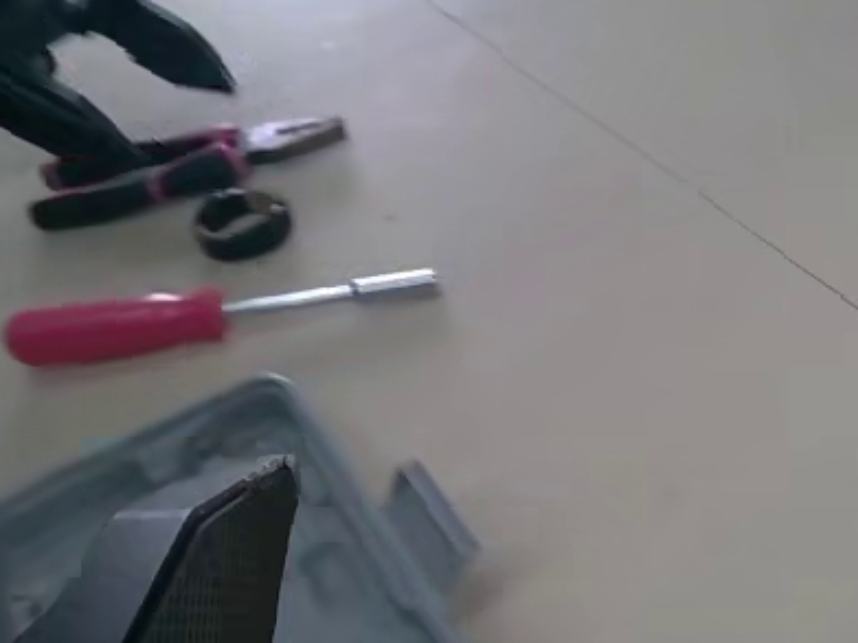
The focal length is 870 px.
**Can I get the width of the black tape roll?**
About 4 cm.

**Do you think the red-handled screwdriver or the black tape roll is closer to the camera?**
The red-handled screwdriver.

